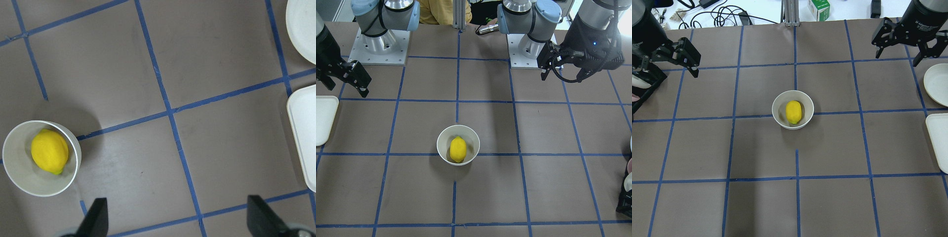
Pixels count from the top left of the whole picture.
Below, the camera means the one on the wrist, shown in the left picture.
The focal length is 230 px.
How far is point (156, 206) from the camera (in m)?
0.503
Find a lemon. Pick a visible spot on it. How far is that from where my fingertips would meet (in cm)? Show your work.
Where the fingertips would meet: pixel (176, 201), depth: about 16.0 cm
Lemon: pixel (50, 151), depth: about 44.0 cm
Ahead = object depth - fingertip depth = 44.0 - 16.0 = 28.0 cm
Right of the fingertips: about -22.1 cm
Down from the fingertips: about 0.4 cm
Straight-line distance = sqrt(ahead^2 + right^2 + down^2) = sqrt(28.0^2 + (-22.1)^2 + 0.4^2) = 35.7 cm
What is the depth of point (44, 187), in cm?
46.0
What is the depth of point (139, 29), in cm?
45.1
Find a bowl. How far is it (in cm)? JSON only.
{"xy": [19, 180], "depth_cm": 45.2}
